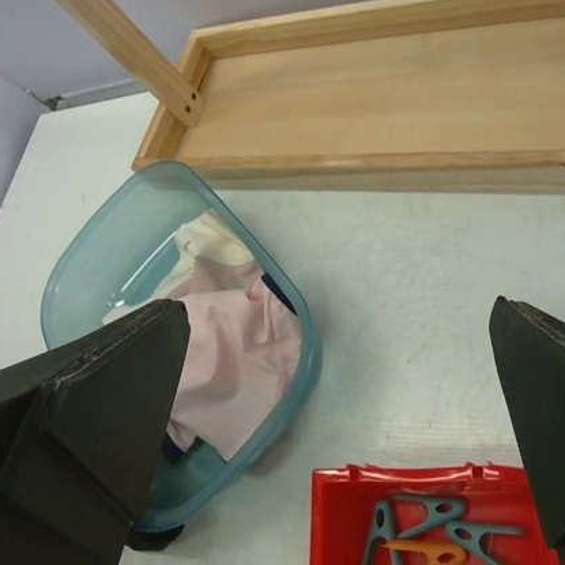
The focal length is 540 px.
**Question:** Should the end effector go left or right so it's aligned with the red tray at <497, 496>?
**Answer:** right

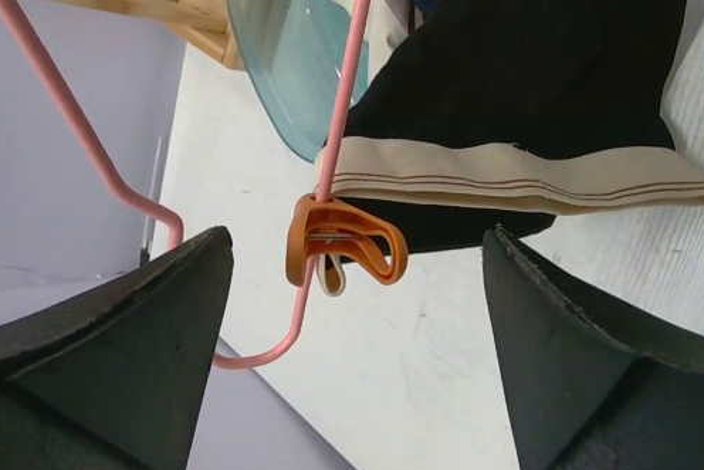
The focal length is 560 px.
**Question:** Should the end effector go left or right so it's aligned with the orange clothespin at <331, 227>?
**Answer:** left

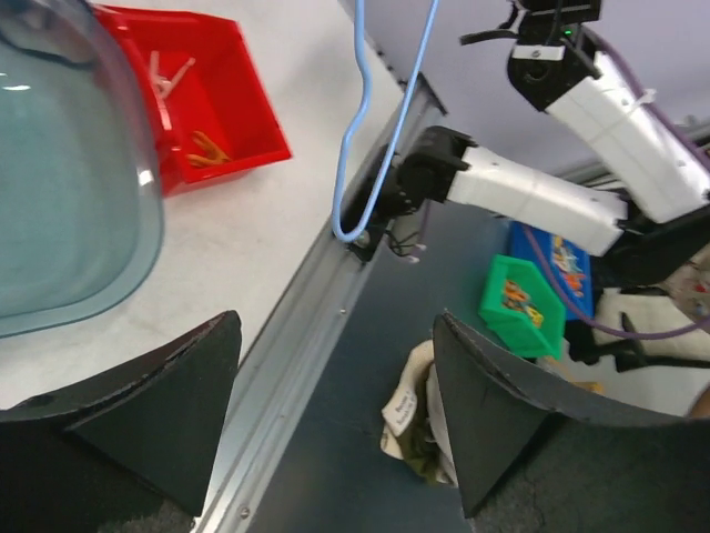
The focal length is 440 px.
**Question:** Should the end effector go left or right so it's aligned with the orange clothespin at <213, 156>?
**Answer:** left

